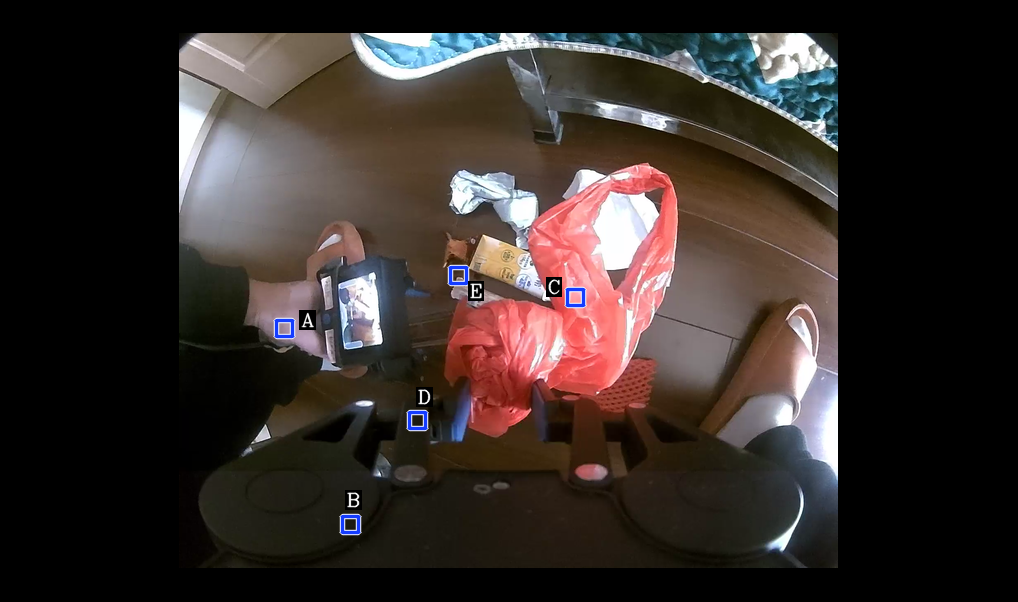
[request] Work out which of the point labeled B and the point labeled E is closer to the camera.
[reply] point labeled B
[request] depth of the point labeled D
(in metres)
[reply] 0.079
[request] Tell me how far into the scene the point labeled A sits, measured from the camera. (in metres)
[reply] 0.240
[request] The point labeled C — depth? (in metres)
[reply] 0.142
